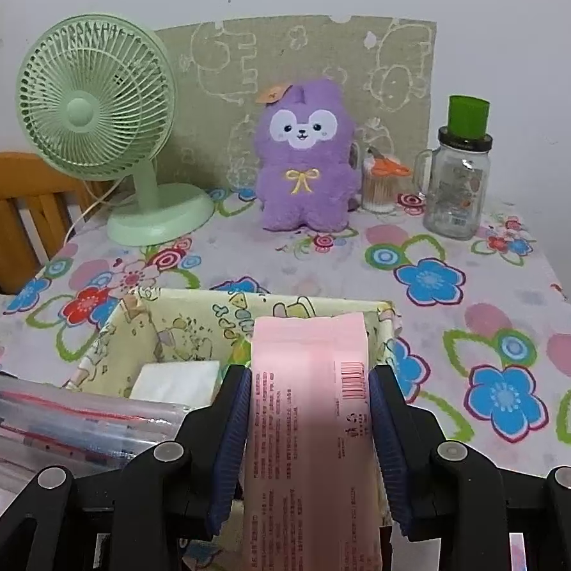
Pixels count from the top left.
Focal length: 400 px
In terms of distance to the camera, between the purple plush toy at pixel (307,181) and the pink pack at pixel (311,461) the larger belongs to the purple plush toy.
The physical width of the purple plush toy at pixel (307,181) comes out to 4.8in.
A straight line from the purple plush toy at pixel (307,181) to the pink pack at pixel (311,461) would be 17.0in long.
